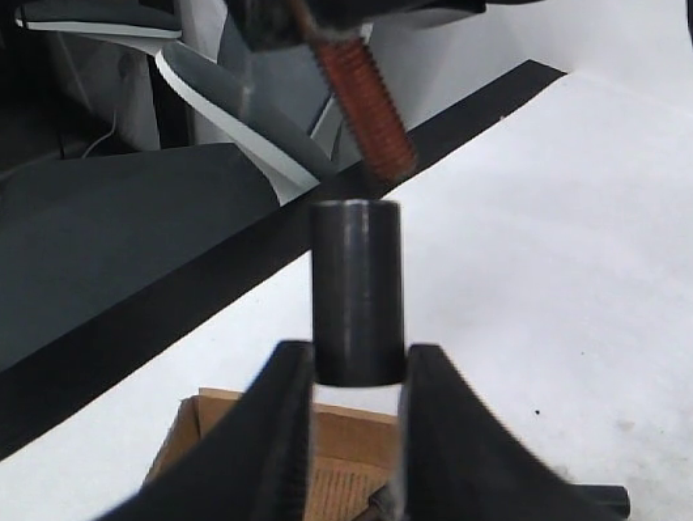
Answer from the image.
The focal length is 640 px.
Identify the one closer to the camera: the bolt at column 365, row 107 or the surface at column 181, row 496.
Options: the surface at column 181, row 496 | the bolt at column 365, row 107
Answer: the surface at column 181, row 496
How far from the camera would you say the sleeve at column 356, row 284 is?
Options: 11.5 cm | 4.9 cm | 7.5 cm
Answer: 11.5 cm
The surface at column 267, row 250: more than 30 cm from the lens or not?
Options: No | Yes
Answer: Yes
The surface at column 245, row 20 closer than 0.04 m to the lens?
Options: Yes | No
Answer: No
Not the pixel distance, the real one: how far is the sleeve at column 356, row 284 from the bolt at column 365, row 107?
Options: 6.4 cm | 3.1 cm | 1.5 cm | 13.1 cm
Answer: 3.1 cm
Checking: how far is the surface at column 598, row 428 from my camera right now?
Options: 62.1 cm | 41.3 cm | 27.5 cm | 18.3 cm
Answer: 41.3 cm
